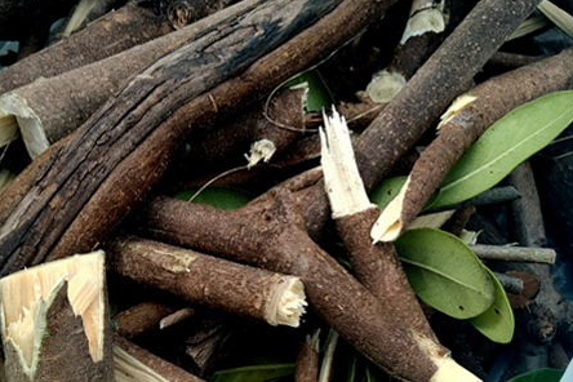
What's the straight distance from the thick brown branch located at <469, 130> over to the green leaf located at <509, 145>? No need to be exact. 2 cm
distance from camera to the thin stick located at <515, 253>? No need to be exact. 49 cm
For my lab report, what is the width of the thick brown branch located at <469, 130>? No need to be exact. 2 cm
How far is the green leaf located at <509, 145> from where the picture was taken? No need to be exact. 48 cm
